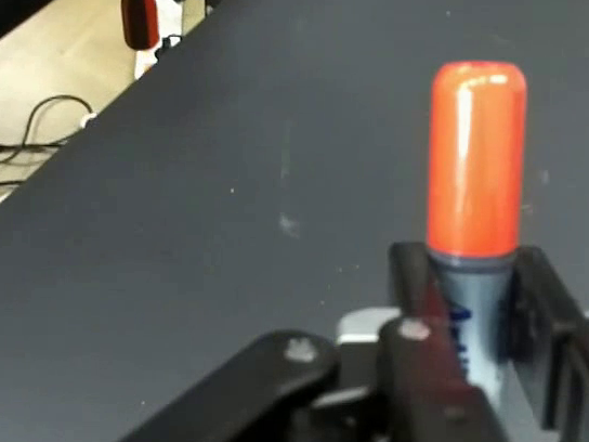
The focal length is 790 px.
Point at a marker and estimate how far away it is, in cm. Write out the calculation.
Location: (481, 87)
Edges: (427, 230), (517, 234)
Apparent size = √((517 - 427)² + (234 - 230)²) = 90 px
Actual size ≈ 1.8 cm
Distance from the camera = focal length · actual size / apparent size = 790 · 1.8 / 90 = 15.8 cm
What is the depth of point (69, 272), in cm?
36.6
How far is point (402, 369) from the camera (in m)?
0.114
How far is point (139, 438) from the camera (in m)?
0.100
